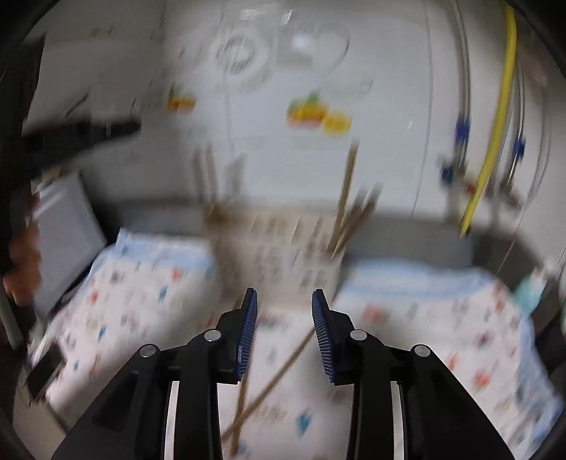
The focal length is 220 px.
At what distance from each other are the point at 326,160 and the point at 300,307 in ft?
0.785

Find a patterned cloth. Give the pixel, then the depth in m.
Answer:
(442, 318), 0.281 m

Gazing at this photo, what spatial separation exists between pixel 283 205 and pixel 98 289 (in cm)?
46.4

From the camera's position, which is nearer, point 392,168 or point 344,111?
point 344,111

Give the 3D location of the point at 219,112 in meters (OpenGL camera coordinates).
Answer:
(-0.105, 0.216, -0.312)

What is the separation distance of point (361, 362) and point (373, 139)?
1.066ft

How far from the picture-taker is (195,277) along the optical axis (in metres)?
0.397

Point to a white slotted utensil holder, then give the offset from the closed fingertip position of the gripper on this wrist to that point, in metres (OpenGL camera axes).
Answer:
(279, 255), offset (-0.004, 0.018, -0.143)

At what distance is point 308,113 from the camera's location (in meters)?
0.291

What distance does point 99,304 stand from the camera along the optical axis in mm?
327

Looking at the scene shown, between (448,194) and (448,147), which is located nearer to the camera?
(448,147)

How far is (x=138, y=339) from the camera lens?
27.8cm

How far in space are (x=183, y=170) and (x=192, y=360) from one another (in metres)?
0.413

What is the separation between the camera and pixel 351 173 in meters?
0.325

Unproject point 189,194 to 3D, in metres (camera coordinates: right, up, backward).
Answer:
(-0.194, 0.098, -0.422)

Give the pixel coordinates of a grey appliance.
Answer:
[64, 234]

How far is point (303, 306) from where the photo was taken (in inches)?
12.98

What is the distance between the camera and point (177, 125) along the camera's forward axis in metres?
0.335

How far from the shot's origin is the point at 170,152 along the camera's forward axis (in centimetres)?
37.0

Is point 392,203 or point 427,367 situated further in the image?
point 392,203
